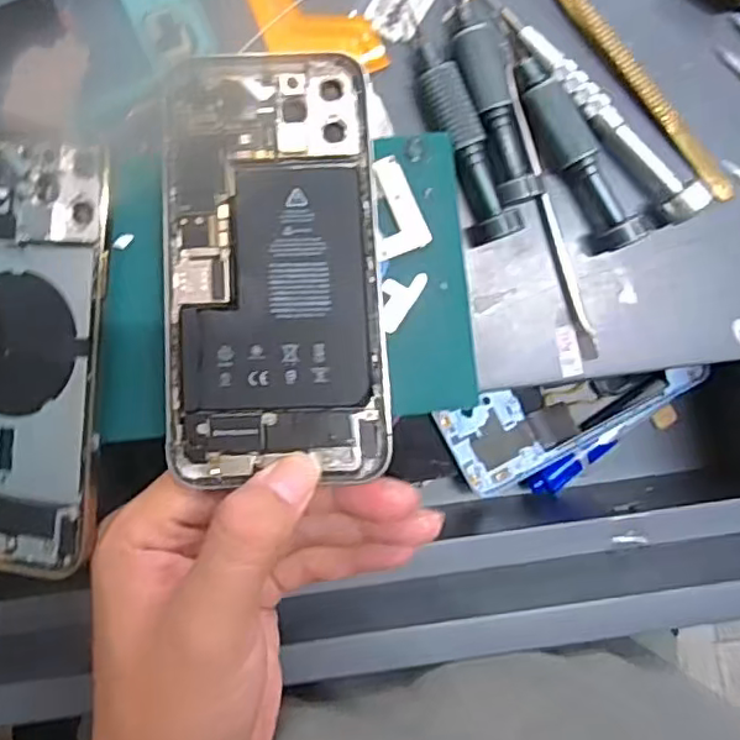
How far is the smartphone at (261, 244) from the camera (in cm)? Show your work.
Edge pixels: (234, 55), (239, 485)
Real size parallel to the image plane ≈ 15.9 cm
Size in the image = √((239 − 234)² + (485 − 55)²) = 430 px
Focal length ≈ 690 px
Depth = focal length × real size ÷ size in the image = 690 × 15.9 ÷ 430 = 25.5 cm
